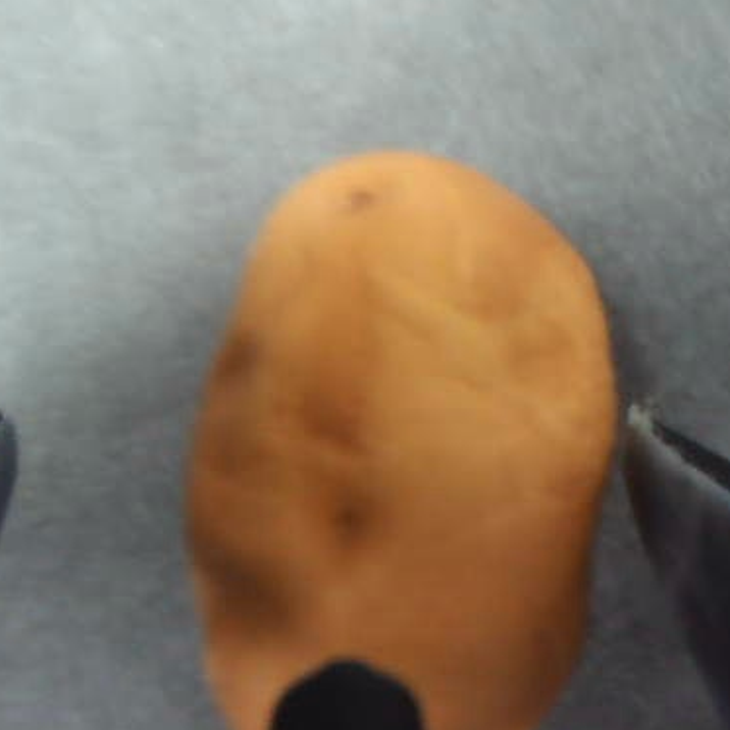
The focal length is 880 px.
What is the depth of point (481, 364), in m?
0.108
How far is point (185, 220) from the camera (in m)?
0.178
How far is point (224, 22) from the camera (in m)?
0.194
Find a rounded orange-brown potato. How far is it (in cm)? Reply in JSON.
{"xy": [409, 415], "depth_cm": 10.5}
